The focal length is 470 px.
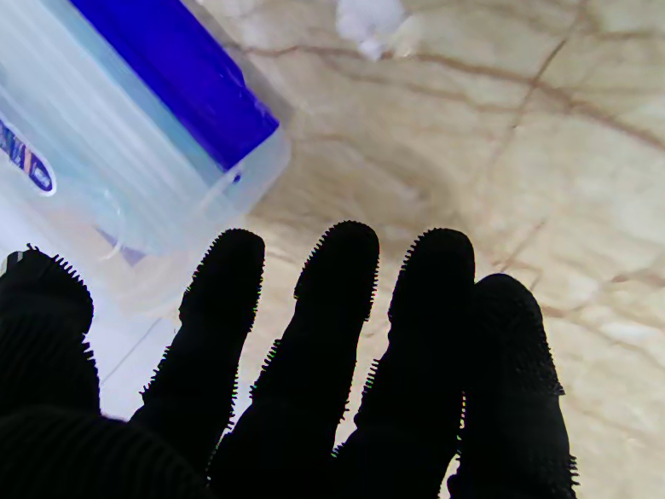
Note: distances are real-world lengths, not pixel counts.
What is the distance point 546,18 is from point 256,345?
0.984ft

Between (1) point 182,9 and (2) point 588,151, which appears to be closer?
(2) point 588,151

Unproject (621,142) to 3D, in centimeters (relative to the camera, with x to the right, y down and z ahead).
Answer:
(7.9, -3.0, 14.8)

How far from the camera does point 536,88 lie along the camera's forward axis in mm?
148

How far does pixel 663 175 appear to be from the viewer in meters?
0.149

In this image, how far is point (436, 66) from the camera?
0.513 ft

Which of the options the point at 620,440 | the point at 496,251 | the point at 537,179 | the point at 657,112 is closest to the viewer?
the point at 657,112

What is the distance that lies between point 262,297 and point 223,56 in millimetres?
166

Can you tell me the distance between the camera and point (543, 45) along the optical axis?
14.0 centimetres

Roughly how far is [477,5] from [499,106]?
0.102 feet

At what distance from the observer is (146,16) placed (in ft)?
0.607

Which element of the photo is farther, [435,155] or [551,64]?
[435,155]

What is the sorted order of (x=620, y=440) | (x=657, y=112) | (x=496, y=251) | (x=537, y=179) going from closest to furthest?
(x=657, y=112) < (x=537, y=179) < (x=496, y=251) < (x=620, y=440)

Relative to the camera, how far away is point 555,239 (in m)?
0.179

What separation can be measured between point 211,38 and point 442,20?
96mm

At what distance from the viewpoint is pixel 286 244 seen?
26.1 cm

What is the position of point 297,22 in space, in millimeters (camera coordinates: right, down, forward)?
(-13, -82, 167)

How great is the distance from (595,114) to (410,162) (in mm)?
59

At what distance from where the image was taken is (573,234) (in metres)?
0.174

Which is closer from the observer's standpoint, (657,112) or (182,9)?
(657,112)

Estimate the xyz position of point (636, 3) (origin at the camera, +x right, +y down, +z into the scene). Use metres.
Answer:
(0.071, -0.059, 0.125)

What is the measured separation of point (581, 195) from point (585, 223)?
0.036 feet

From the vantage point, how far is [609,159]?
0.500 ft
